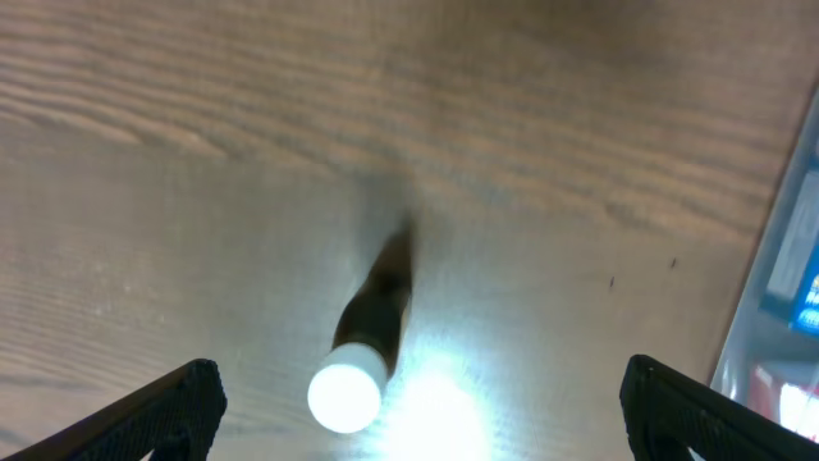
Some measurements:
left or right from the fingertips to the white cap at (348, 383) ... left
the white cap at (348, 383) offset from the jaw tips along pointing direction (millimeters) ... 51
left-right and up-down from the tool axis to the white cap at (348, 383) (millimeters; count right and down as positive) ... -25, 55
